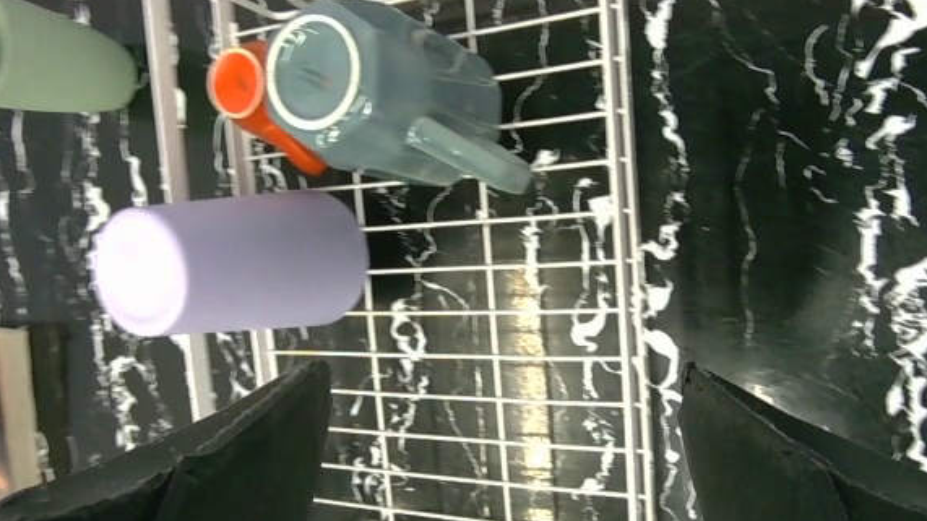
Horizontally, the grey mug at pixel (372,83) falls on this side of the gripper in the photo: left
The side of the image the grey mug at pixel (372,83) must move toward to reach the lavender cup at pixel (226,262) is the left.
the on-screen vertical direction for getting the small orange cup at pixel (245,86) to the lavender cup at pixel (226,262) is down
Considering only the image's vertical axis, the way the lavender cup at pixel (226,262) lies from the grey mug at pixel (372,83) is down.
